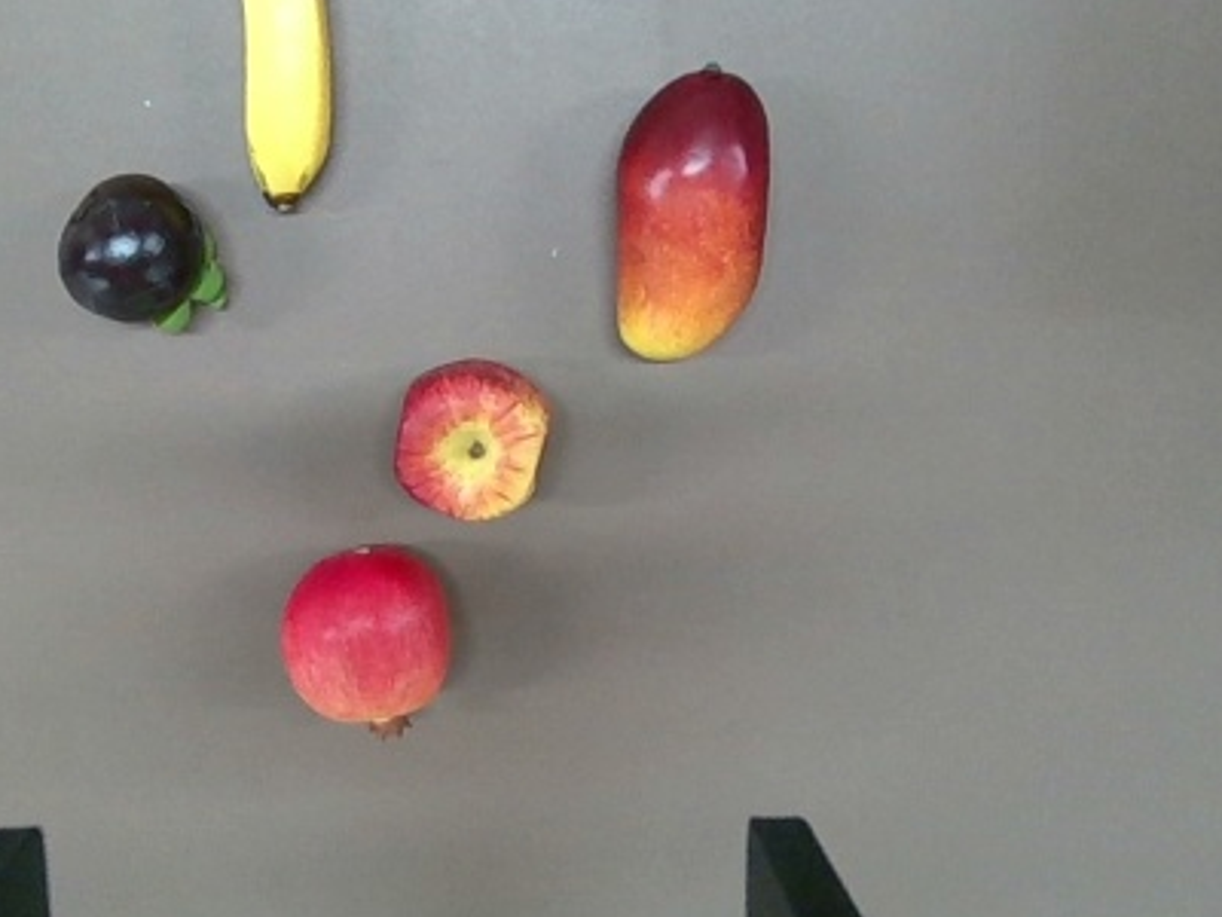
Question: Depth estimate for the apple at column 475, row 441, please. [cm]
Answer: Estimated at 49.6 centimetres.

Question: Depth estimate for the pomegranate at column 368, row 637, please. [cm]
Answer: Estimated at 51.1 centimetres.

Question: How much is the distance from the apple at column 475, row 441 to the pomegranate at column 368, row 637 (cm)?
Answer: Best guess: 9.8 centimetres.

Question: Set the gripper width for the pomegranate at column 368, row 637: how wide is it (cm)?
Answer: Approximately 7.6 centimetres.

